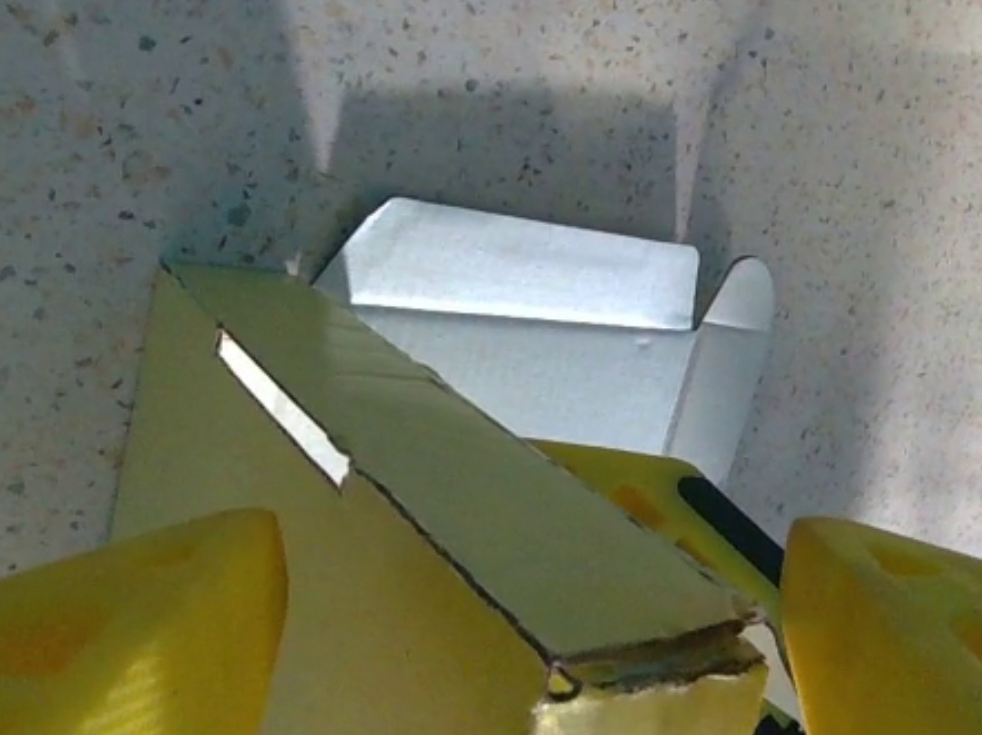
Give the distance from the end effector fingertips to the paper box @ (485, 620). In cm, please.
I estimate 1.0 cm.

